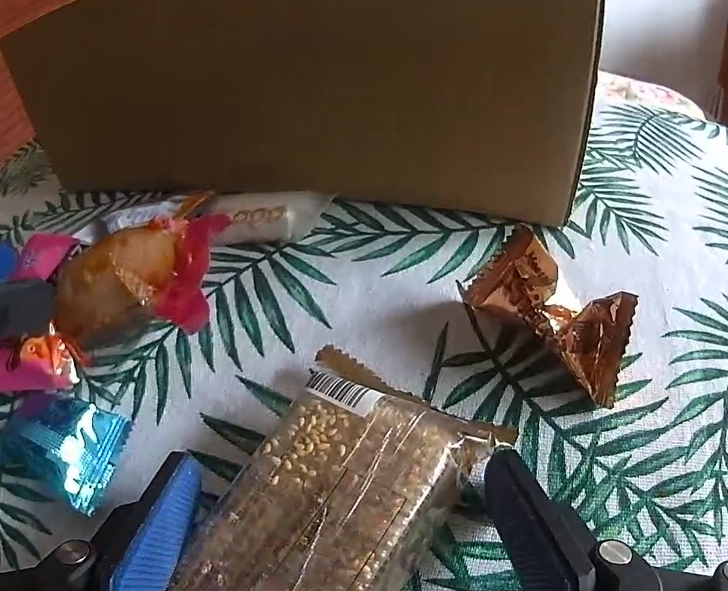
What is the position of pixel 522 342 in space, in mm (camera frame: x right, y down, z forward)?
(54, 15, 151)

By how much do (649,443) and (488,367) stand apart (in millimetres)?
59

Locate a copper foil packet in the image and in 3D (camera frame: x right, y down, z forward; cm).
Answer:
(550, 311), at (5.6, 0.4, 13.3)

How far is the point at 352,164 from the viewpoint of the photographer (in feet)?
0.66

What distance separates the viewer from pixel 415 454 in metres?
0.10

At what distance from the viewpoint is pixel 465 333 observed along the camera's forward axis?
156 millimetres

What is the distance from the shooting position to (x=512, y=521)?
0.09m

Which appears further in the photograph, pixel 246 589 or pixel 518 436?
pixel 518 436

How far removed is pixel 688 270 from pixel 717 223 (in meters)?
0.06

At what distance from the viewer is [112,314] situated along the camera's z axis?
14.2 cm

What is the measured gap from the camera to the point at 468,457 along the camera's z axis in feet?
0.36

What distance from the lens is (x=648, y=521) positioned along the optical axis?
10.2 centimetres

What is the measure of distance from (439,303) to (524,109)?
81mm

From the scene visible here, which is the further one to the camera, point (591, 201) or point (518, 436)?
point (591, 201)

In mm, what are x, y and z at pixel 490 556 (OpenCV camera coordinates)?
(33, 66, 102)

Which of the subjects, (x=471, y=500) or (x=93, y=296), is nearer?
(x=471, y=500)

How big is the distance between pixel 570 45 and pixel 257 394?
0.16m

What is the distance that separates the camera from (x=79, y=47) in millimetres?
175

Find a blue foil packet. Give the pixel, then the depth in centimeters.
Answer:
(75, 448), 11.5 centimeters
